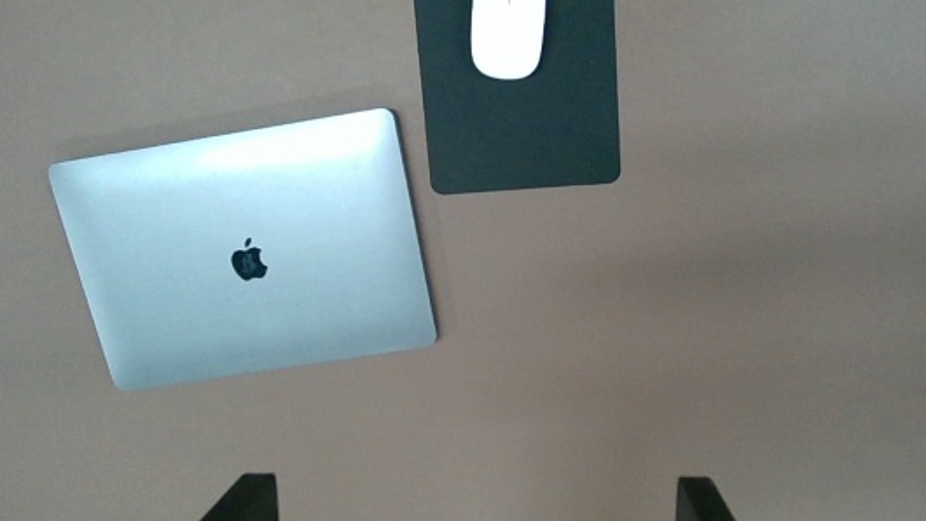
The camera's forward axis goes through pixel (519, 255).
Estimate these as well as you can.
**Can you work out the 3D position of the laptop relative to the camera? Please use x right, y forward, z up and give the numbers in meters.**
(-0.242, 0.594, 0.003)

